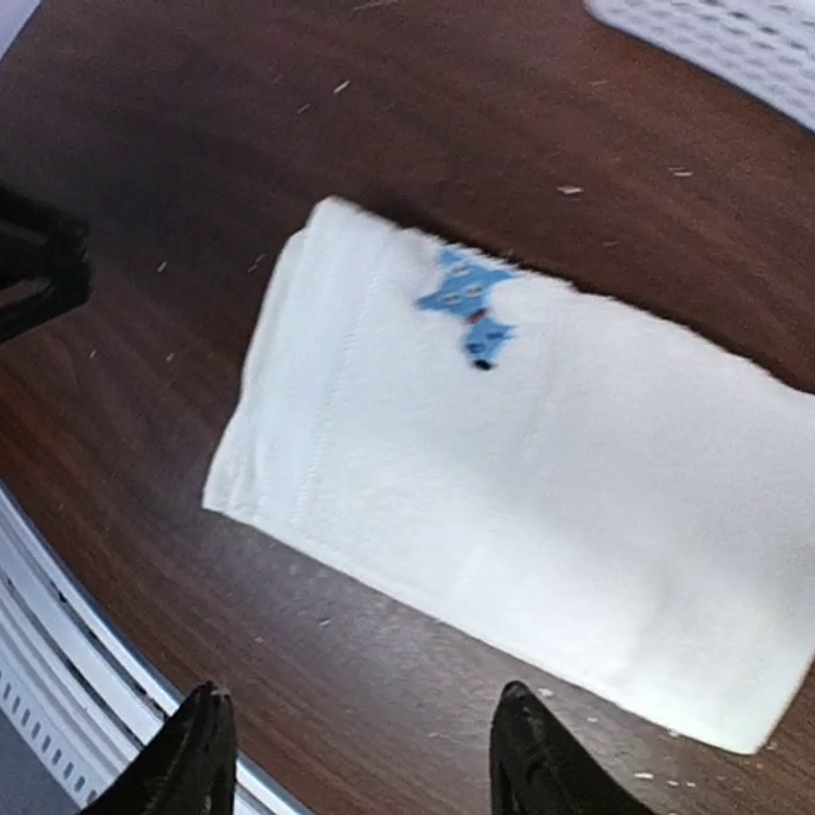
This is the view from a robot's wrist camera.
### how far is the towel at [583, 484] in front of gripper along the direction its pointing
0.102 meters

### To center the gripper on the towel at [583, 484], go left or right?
right

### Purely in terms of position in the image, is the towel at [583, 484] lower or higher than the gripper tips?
higher

